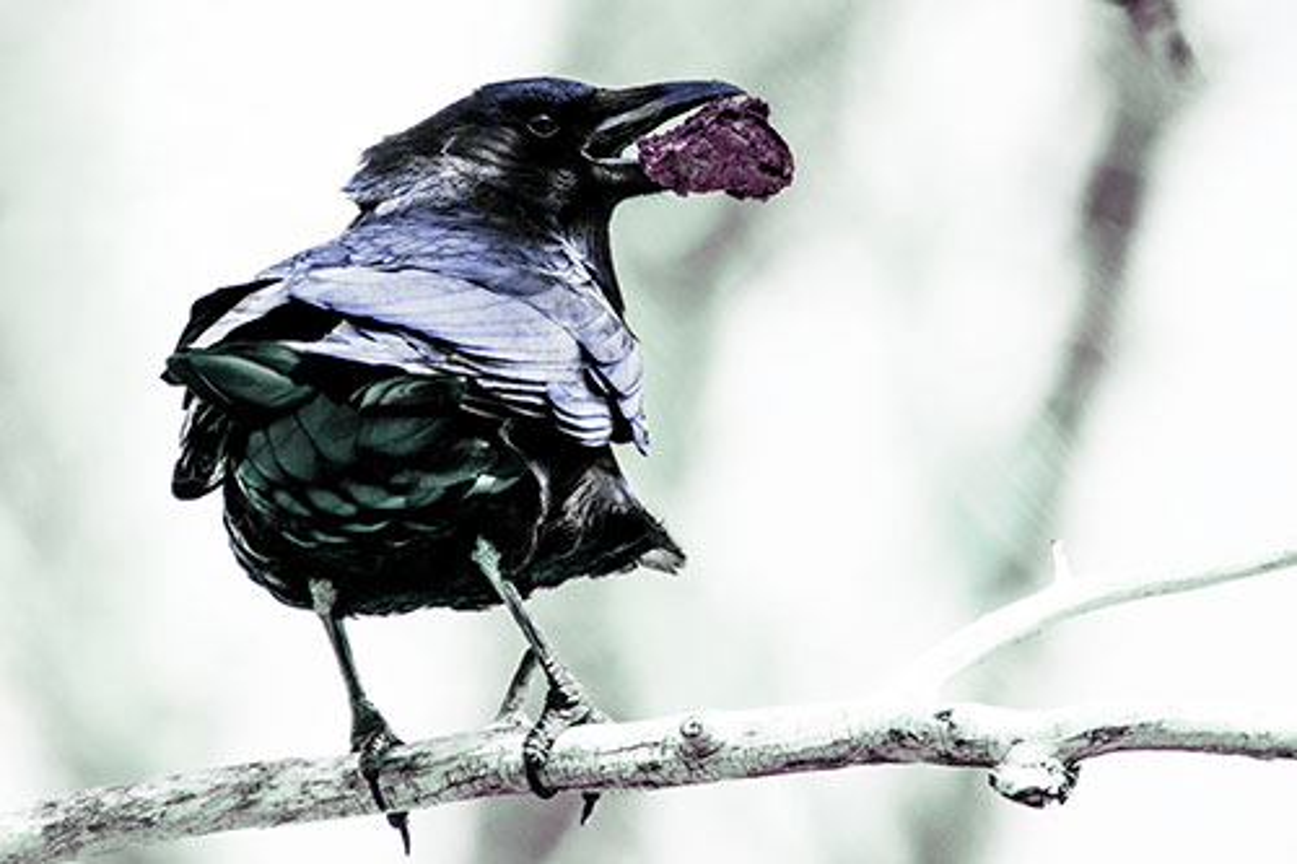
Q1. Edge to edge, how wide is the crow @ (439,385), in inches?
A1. Best guess: 5.5 in.

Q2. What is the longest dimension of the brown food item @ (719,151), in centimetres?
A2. 4.1 cm end to end.

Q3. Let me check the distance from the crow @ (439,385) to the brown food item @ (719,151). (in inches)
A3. 4.8 in or so.

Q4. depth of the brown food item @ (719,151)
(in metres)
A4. Roughly 0.778 m.

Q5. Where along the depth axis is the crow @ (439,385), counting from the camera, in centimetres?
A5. The camera is 70.1 cm from the crow @ (439,385).

